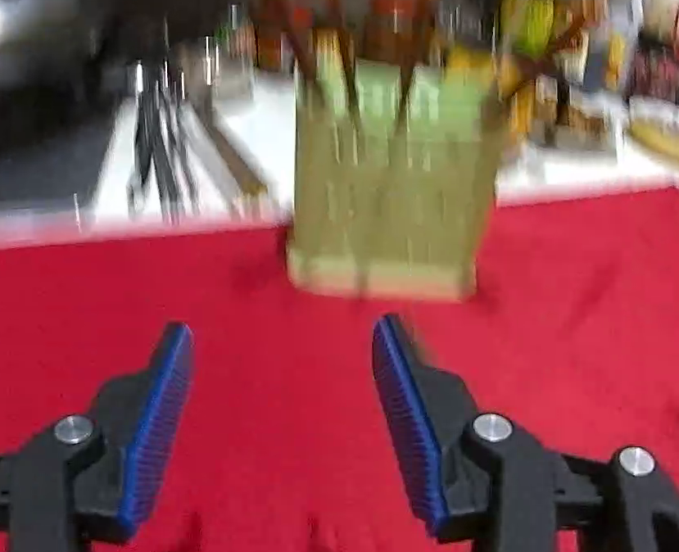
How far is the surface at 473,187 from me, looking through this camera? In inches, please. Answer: 12.5 inches.
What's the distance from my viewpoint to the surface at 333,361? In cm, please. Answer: 30.8 centimetres.
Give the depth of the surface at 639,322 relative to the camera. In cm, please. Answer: 35.1 centimetres.
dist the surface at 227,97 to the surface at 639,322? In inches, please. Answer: 21.7 inches.
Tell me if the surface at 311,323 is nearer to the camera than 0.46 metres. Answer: Yep.
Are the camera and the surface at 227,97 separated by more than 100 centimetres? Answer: Nope.
